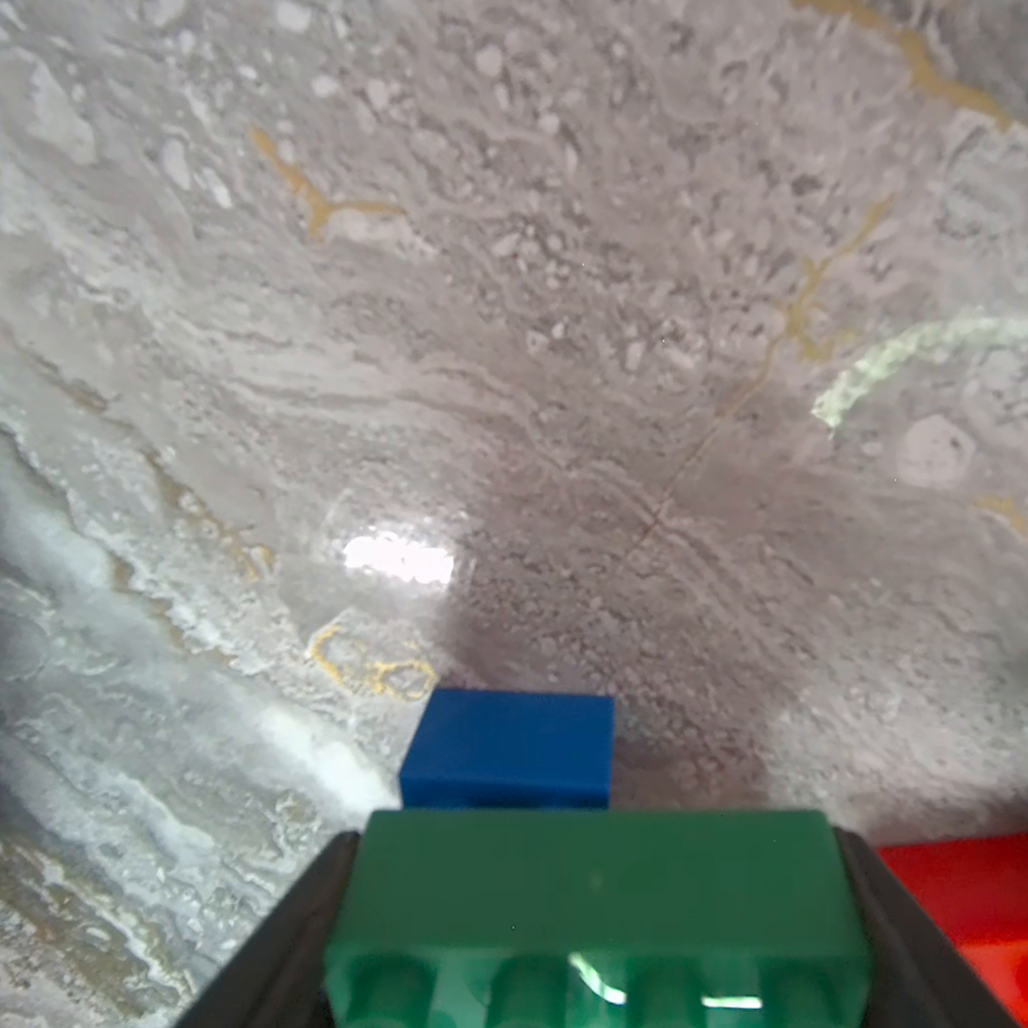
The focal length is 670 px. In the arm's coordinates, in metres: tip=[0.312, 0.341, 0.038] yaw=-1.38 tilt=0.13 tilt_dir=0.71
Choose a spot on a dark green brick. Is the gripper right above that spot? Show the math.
Dark green brick: pixel (595, 903)
Going straight down, the gripper lands at: (593, 872)
Error right in the image ≈ 0.001 m
Error up in the image ≈ 0.010 m, ignoring height (the point only appears below the landing spot because of the viewpoint)
Image right, in the arm's axes = (cos(yaw), sin(yaw)) = (cos(-1.38), sin(-1.38)) = (0.190, -0.982)
Image up, in the arm's axes = (-sin(yaw), cos(yaw)) = (0.982, 0.190)
Move = error right × image right + error up × image up = 0.001 × (0.190, -0.982) + 0.010 × (0.982, 0.190) = (0.010, 0.001) m
New position = tip + move = (0.312, 0.341) + (0.010, 0.001) = (0.322, 0.342) m
Distance to move = √(0.010² + 0.001²) = 0.010 m
Lined up (within 0.02 m)? 0.010 < 0.02, so yes
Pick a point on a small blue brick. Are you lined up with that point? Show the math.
Small blue brick: pixel (506, 747)
Going straight down, the gripper lands at: (593, 872)
Error right in the image ≈ -0.014 m
Error up in the image ≈ 0.010 m
Image right, in the arm's axes = (cos(yaw), sin(yaw)) = (cos(-1.38), sin(-1.38)) = (0.190, -0.982)
Image up, in the arm's axes = (-sin(yaw), cos(yaw)) = (0.982, 0.190)
Move = error right × image right + error up × image up = -0.014 × (0.190, -0.982) + 0.010 × (0.982, 0.190) = (0.007, 0.016) m
New position = tip + move = (0.312, 0.341) + (0.007, 0.016) = (0.319, 0.357) m
Distance to move = √(0.007² + 0.016²) = 0.017 m
Lined up (within 0.02 m)? 0.017 < 0.02, so yes
